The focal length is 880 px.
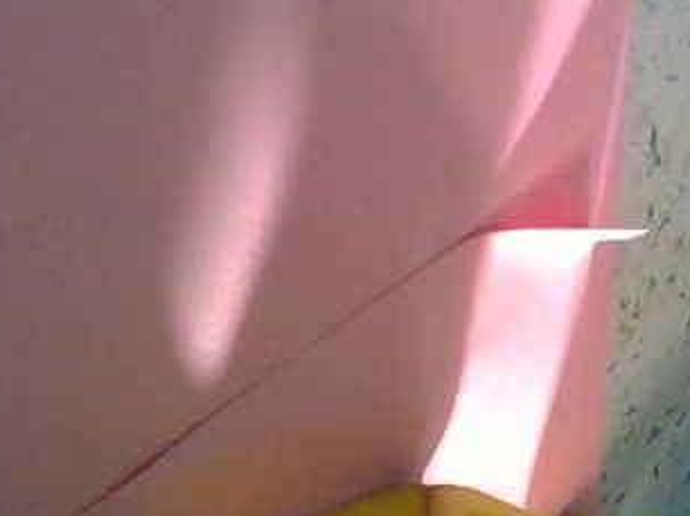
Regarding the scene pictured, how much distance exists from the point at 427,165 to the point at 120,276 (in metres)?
0.03

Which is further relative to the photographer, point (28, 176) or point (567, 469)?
point (567, 469)

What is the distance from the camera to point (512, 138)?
8.0 centimetres

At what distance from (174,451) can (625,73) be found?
0.06 metres

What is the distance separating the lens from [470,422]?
0.311 ft

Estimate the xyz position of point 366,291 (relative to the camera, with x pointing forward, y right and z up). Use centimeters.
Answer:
(7.5, 0.2, -0.3)

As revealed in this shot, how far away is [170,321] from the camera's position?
0.06m

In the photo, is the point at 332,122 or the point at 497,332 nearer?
the point at 332,122

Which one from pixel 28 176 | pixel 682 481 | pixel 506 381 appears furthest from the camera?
pixel 682 481

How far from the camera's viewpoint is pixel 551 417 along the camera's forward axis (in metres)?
0.11

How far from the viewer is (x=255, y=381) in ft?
0.23

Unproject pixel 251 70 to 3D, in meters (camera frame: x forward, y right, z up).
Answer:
(0.057, -0.006, 0.012)

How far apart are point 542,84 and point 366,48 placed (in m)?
0.02

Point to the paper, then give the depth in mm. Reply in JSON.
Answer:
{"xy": [138, 79], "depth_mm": 52}

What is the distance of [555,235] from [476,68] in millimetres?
25

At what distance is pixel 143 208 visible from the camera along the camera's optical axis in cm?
5.6

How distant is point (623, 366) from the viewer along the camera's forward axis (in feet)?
0.40

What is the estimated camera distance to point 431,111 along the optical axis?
71 millimetres
